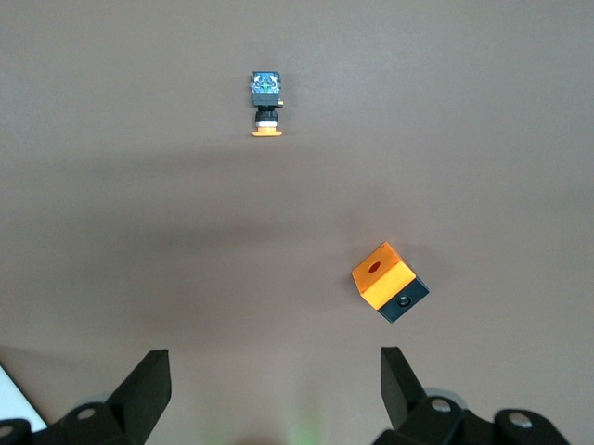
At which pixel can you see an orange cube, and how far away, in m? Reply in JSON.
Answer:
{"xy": [388, 281], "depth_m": 0.478}

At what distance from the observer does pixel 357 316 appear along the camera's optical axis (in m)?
0.579

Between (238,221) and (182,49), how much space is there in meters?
0.236

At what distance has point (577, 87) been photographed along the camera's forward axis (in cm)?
48.1

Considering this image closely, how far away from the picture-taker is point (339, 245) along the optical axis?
1.769 feet

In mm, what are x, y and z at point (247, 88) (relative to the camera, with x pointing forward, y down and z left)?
(466, -176, 67)

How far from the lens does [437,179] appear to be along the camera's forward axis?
51.3cm

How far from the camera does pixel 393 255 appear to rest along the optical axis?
49.6cm

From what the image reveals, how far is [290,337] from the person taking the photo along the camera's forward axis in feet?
1.923

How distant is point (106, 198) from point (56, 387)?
0.351 metres

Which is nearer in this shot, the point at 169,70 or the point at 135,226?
the point at 169,70

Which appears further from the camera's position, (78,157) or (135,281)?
(135,281)

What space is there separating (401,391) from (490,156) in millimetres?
480

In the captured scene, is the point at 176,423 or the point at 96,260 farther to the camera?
the point at 176,423

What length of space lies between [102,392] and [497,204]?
706 millimetres

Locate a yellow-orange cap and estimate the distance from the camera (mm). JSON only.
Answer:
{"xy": [266, 133], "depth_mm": 458}

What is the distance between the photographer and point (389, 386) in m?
0.139

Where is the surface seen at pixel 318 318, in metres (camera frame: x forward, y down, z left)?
(0.577, 0.152, -0.032)

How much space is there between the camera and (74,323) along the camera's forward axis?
22.13 inches
